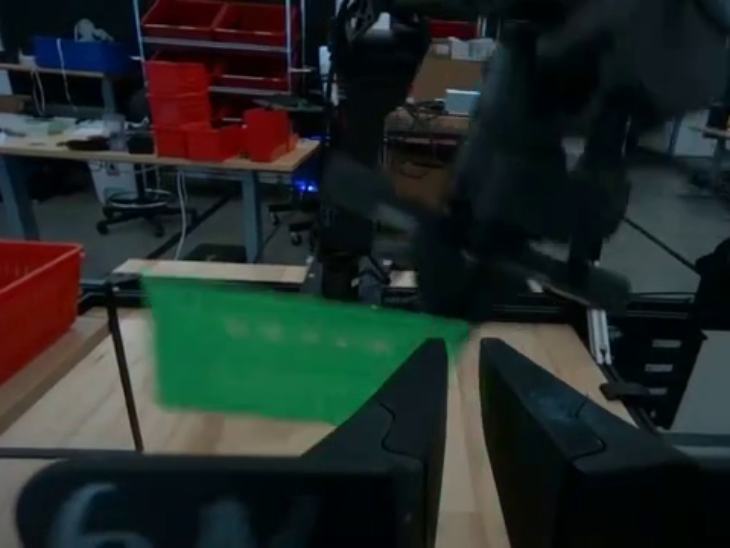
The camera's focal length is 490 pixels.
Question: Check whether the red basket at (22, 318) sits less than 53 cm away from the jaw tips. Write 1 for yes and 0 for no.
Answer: 1

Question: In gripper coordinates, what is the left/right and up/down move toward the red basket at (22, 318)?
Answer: left 28.0 cm; down 8.1 cm

